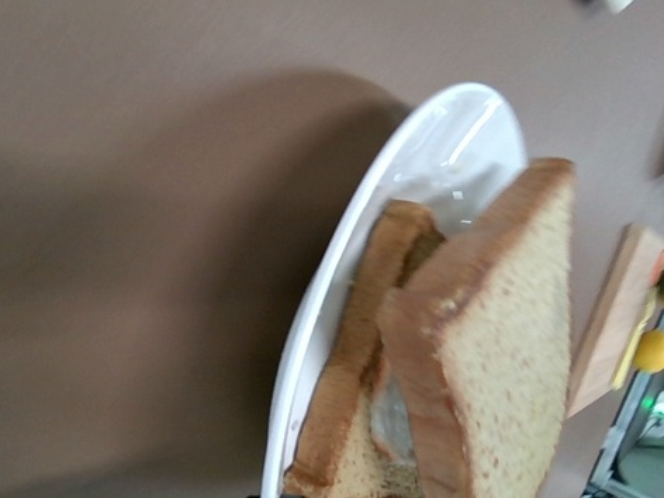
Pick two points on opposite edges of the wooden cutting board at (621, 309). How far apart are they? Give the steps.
True size ≈ 23.7 cm
Edges: (583, 406), (652, 231)
Size in pixels = √((652 − 583)² + (406 − 231)²) = 188 px
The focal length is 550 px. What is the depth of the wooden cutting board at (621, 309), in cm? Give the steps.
Distance from the camera = focal length × true size ÷ size in pixels = 550 × 23.7 ÷ 188 = 69.3 cm
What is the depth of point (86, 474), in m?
0.15
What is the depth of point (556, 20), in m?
0.28
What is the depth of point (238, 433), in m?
0.20
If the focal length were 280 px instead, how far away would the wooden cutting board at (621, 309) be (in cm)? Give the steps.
Distance from the camera = focal length × true size ÷ size in pixels = 280 × 23.7 ÷ 188 = 35.3 cm
